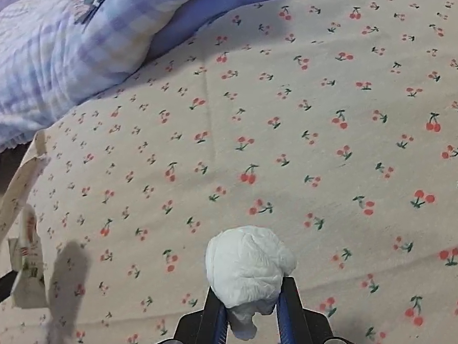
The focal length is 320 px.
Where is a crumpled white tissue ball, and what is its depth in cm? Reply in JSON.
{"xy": [249, 268], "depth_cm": 10.9}
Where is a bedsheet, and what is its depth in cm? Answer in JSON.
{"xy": [405, 155], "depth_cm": 21.0}
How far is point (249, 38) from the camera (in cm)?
31.2
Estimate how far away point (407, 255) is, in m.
0.183
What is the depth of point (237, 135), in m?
0.266
